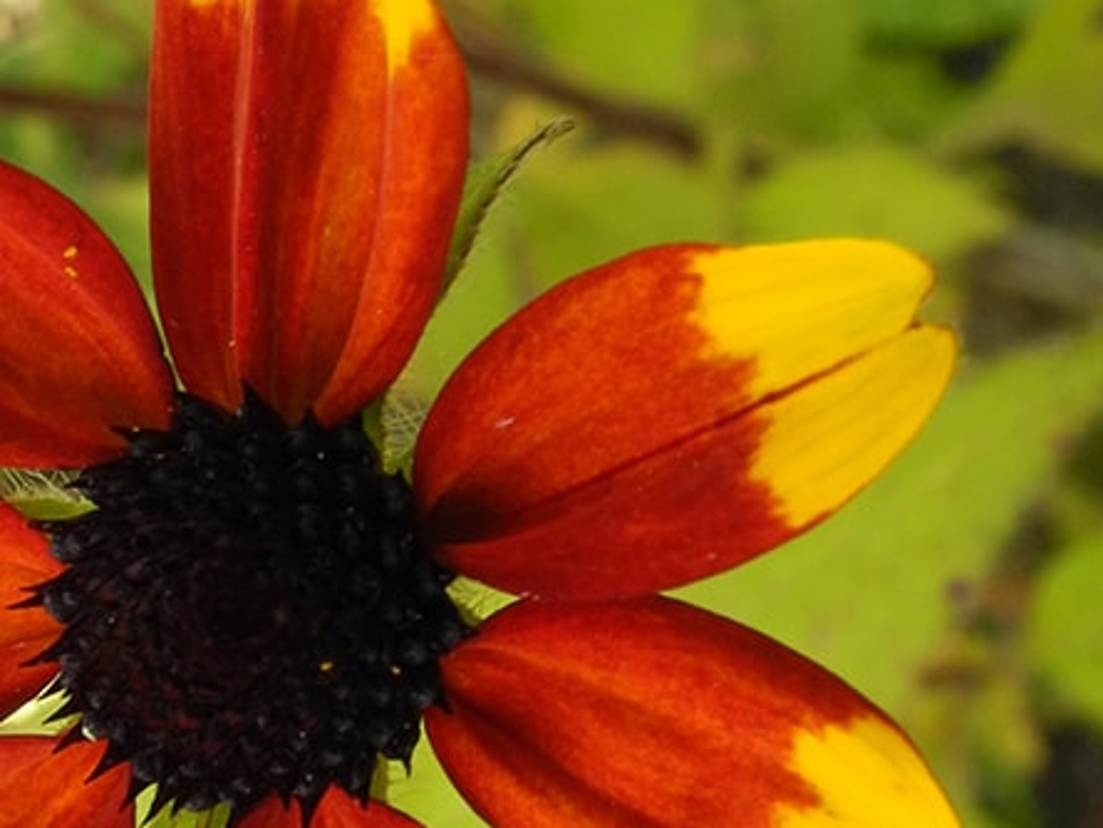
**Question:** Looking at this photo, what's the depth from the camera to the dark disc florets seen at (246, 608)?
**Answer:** 10.6 centimeters.

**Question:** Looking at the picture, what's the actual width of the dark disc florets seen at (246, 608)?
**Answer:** I'd put it at 1.4 centimeters.

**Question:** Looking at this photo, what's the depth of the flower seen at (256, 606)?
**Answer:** Looks like 10.6 centimeters.

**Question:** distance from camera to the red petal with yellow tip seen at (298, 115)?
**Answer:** Close to 10.1 centimeters.

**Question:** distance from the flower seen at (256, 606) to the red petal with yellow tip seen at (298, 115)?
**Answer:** Approximately 1.8 centimeters.

